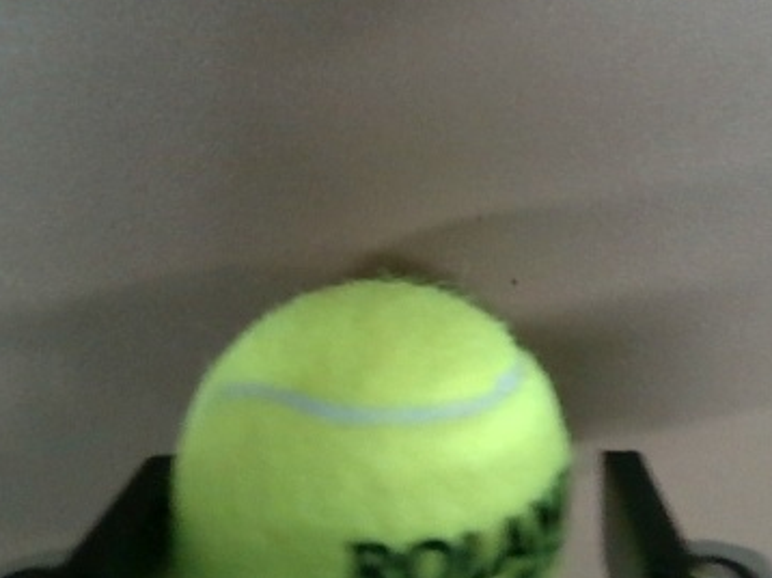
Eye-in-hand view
I want to touch the tennis ball. How should I move, in my own frame? Report lengths in cm.
The tennis ball is 0.1 cm left, 2.6 cm up and 4.5 cm back.
